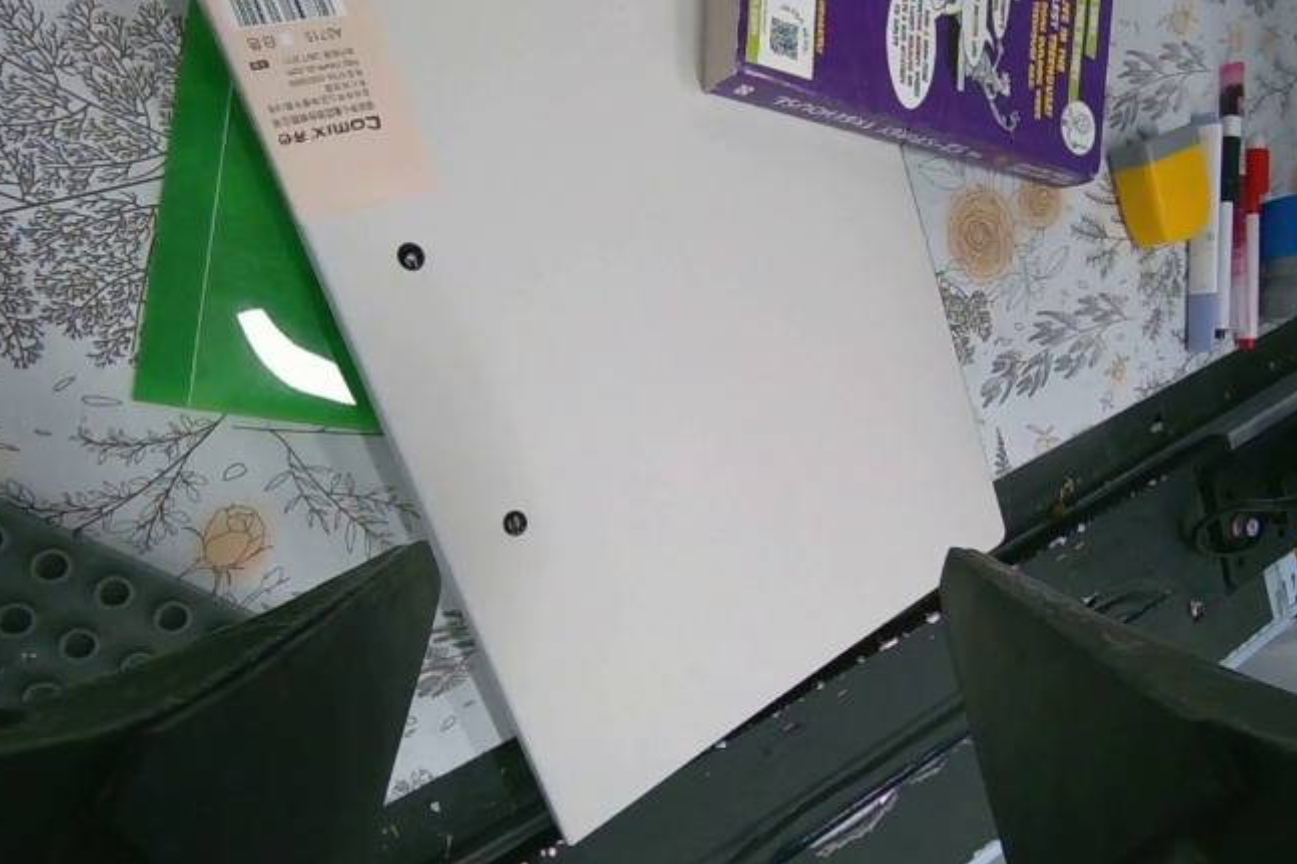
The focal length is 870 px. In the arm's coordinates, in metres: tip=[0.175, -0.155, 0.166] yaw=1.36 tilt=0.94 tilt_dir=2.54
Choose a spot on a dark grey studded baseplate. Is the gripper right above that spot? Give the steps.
Dark grey studded baseplate: pixel (35, 610)
Where the gripper would land: (493, 506)
Gap right in the image ≈ -0.120 m
Gap up in the image ≈ -0.025 m
Image right, in the arm's axes = (cos(yaw), sin(yaw)) = (cos(1.36), sin(1.36)) = (0.209, 0.978)
Image up, in the arm's axes = (-sin(yaw), cos(yaw)) = (-0.978, 0.209)
Move = gap right · image right + gap up · image up = -0.120 · (0.209, 0.978) + (-0.025) · (-0.978, 0.209) = (-0.001, -0.123) m
New position = tip + move = (0.175, -0.155) + (-0.001, -0.123) = (0.174, -0.278) m
Distance to move = √((-0.001)² + (-0.123)²) = 0.123 m
Lined up (within 0.02 m)? 0.123 ≥ 0.02, so no
